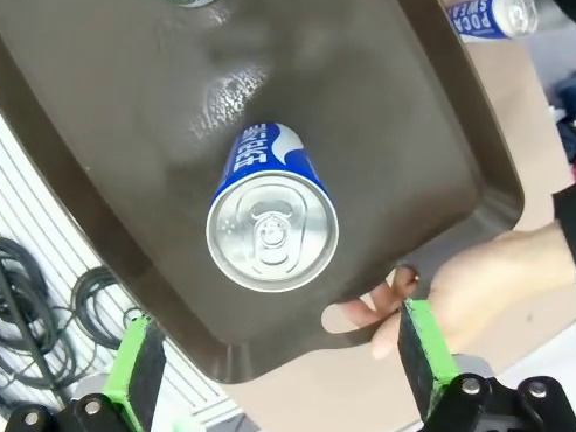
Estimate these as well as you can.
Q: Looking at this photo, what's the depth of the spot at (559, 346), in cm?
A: 158.3 cm.
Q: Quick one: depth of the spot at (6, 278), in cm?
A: That's 63.3 cm.
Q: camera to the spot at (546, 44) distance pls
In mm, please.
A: The spot at (546, 44) sits about 1215 mm away.
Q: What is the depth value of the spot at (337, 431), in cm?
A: 63.1 cm, roughly.
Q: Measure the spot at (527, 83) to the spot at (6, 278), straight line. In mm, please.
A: It's about 872 mm.
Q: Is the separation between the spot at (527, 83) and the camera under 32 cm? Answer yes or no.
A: No
